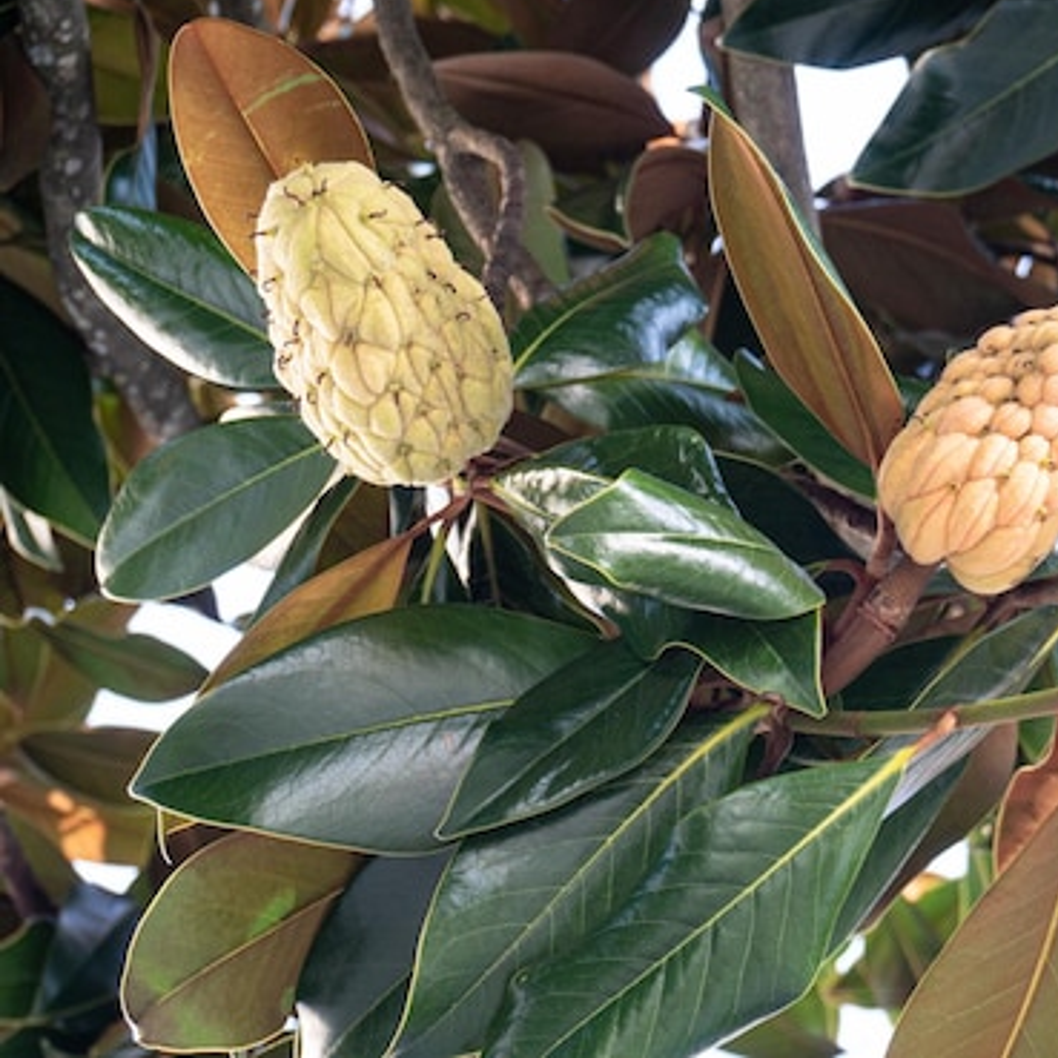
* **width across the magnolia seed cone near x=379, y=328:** 6.0 centimetres
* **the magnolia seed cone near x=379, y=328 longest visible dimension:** 9.6 centimetres
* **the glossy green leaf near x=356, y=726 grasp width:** 6.7 centimetres
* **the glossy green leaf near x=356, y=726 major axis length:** 13.9 centimetres
